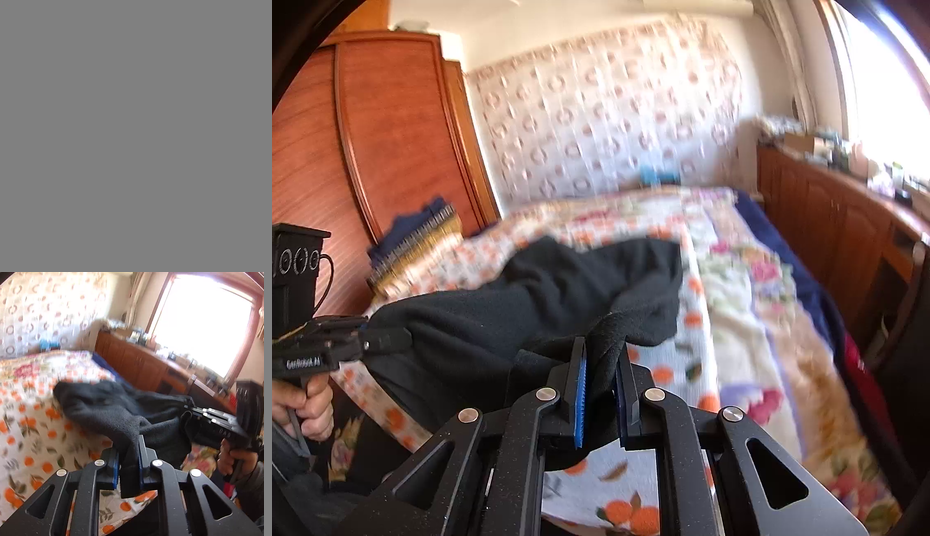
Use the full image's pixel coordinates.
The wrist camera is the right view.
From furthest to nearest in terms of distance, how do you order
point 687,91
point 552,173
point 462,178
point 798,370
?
point 552,173 > point 687,91 > point 462,178 > point 798,370

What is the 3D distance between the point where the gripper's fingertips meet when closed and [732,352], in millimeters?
494

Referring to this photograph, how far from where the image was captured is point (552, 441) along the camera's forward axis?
0.213 feet

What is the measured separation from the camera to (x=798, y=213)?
1.253m

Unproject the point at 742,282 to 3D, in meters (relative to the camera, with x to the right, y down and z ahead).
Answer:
(0.435, 0.010, 0.689)

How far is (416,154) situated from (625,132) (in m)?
1.541

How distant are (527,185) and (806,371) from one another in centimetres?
229.5

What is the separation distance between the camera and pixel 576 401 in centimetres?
7.6

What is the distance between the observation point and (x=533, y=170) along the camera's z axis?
2.042 metres

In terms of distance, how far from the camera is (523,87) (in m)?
1.608

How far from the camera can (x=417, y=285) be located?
1.515 feet

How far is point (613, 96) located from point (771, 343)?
6.409 ft

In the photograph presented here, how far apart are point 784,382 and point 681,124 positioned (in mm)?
1925

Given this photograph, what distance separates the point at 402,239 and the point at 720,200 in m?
1.416

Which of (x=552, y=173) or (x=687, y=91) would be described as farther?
(x=552, y=173)

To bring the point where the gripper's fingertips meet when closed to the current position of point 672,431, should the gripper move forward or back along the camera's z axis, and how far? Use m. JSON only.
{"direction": "back", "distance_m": 0.068}

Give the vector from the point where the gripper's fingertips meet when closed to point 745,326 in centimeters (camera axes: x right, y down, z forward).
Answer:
(35.8, 8.0, 42.1)

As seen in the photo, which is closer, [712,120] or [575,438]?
[575,438]

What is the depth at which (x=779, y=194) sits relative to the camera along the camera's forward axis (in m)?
1.448

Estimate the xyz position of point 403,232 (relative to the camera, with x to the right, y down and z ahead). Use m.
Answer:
(-0.474, -0.111, 0.480)

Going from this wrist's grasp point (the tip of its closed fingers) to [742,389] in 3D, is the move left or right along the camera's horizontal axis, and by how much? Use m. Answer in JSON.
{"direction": "right", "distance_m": 0.289}

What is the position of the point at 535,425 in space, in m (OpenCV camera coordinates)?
(-0.018, 0.042, 0.064)

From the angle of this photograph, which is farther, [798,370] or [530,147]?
[530,147]

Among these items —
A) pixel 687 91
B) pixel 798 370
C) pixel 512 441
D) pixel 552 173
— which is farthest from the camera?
pixel 552 173

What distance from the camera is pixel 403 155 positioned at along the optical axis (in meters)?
0.694

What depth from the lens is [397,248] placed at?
467mm

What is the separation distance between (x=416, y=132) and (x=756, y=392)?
56.10 inches
